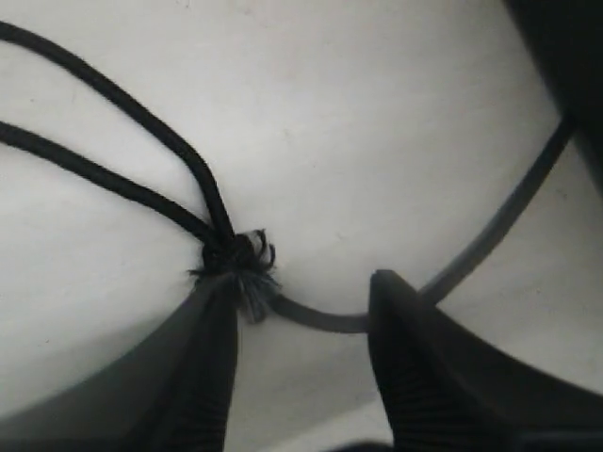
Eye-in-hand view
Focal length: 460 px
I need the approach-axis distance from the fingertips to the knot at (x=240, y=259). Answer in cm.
6.6 centimeters
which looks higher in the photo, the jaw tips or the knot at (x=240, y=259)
the knot at (x=240, y=259)
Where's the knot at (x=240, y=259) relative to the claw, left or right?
left
